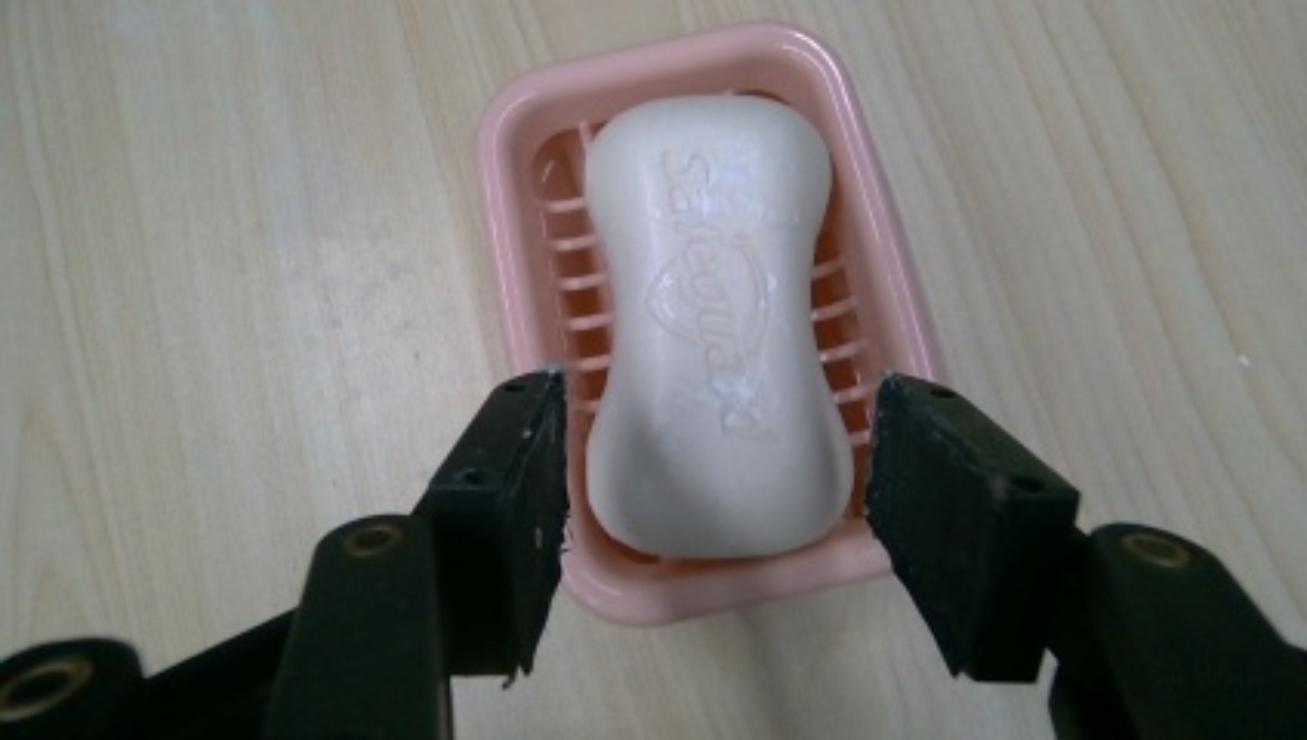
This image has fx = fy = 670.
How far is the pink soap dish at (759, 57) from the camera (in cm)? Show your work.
True span: about 11.9 cm
Edges: (653, 43), (776, 597)
Apparent span = sqrt((776 - 653)^2 + (597 - 43)^2) = 567 px
Distance = focal length * true span / apparent span = 670 * 11.9 / 567 = 14.1 cm
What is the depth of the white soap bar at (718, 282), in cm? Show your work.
True span: about 8.7 cm
Edges: (718, 97), (718, 556)
Apparent span = 556 - 97 = 459 px
Distance = focal length * true span / apparent span = 670 * 8.7 / 459 = 12.7 cm
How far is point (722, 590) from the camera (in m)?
0.128
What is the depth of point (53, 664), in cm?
5.5
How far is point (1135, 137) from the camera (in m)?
0.175
